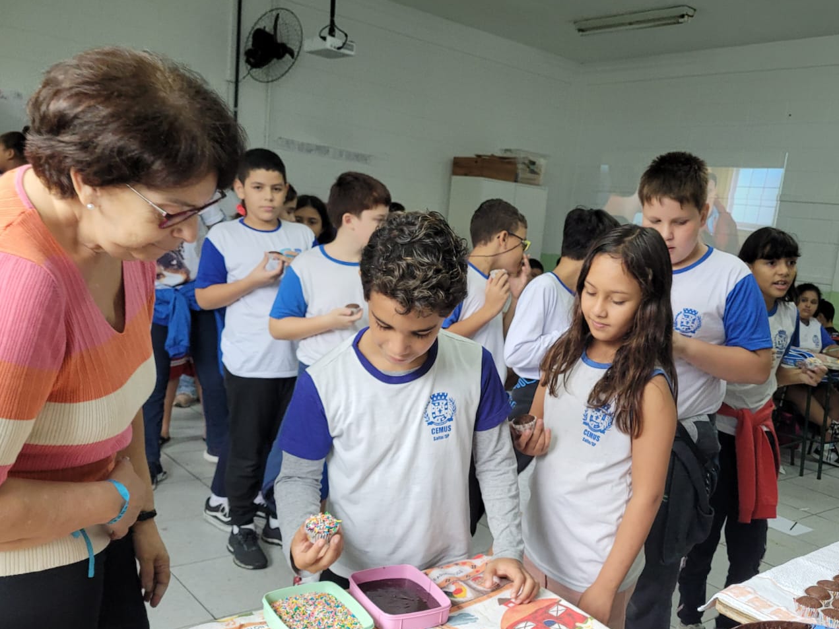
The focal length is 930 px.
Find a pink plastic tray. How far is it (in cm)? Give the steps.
Position in the image: (406, 619)
Endpoints: (349, 581), (446, 616)
Size in the image = sqrt((446 - 349)^2 + (616 - 581)^2) = 103 px
Real size: about 16.0 cm
Distance = focal length * real size / size in the image = 930 * 16.0 / 103 = 144.5 cm
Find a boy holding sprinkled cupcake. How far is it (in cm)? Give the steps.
Position in the image: (402, 424)
Endpoints: (395, 563), (414, 212)
Size in the image = sqrt((414 - 395)^2 + (563 - 212)^2) = 352 px
Real size: about 64.7 cm
Distance = focal length * real size / size in the image = 930 * 64.7 / 352 = 170.9 cm
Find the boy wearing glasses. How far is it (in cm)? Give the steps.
Position in the image: (249, 338)
Endpoints: (245, 566), (258, 148)
Size in the image = sqrt((258 - 245)^2 + (566 - 148)^2) = 418 px
Real size: about 140.8 cm
Distance = focal length * real size / size in the image = 930 * 140.8 / 418 = 313.3 cm
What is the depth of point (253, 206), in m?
3.12
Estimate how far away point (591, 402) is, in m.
1.85
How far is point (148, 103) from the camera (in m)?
1.13
